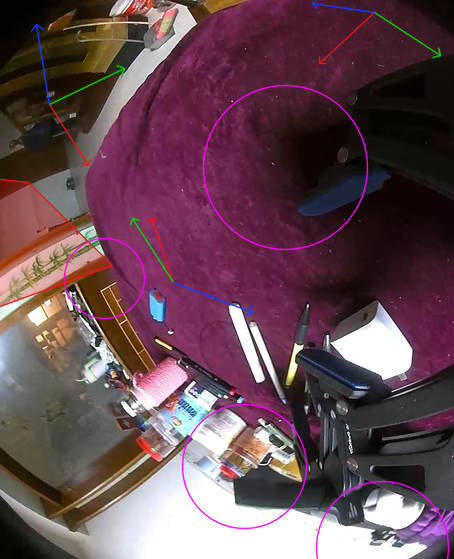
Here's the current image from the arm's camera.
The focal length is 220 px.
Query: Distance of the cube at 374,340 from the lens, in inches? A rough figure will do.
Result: Roughly 5 inches.
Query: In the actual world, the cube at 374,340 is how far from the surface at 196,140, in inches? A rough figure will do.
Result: 9 inches
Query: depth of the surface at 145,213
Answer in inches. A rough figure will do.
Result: It's about 11 inches away.
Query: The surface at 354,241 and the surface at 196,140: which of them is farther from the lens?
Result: The surface at 196,140.
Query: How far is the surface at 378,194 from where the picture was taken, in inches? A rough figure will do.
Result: Approximately 4 inches.
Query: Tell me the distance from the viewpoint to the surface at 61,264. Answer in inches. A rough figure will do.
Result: Somewhere near 35 inches.
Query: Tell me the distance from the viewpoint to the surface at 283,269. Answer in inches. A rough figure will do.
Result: Maybe 7 inches.
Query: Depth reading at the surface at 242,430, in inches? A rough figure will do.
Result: Approximately 17 inches.
